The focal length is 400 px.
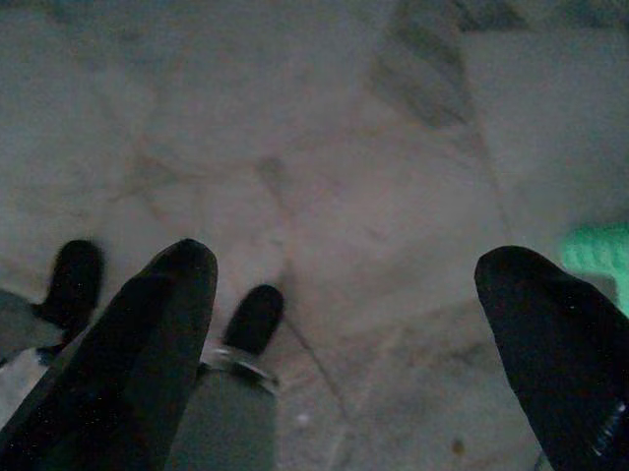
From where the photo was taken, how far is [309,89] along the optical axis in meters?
0.64

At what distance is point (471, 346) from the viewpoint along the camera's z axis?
25.87 inches

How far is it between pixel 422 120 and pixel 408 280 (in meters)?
0.27

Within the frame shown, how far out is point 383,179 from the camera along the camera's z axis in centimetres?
64.8

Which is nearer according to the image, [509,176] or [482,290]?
[482,290]

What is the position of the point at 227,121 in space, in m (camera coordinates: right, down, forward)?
(-0.138, -0.181, 0.631)

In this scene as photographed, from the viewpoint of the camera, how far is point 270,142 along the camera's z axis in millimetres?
636

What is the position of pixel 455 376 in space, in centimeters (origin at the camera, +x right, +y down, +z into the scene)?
(23.1, 23.2, 65.6)

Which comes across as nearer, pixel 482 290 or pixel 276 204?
pixel 482 290

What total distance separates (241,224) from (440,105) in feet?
1.25

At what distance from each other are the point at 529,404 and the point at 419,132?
621 millimetres

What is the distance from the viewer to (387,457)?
0.65 metres

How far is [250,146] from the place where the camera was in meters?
0.63

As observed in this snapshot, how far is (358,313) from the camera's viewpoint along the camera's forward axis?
0.65 m

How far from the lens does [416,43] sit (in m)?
0.66

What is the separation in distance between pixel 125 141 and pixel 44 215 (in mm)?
170

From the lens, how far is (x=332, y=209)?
643mm

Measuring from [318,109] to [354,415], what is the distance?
0.50m

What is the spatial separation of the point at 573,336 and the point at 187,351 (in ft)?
0.22

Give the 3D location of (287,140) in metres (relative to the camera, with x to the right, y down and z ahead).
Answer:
(-0.043, -0.153, 0.638)

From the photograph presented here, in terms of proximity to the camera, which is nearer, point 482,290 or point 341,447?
point 482,290
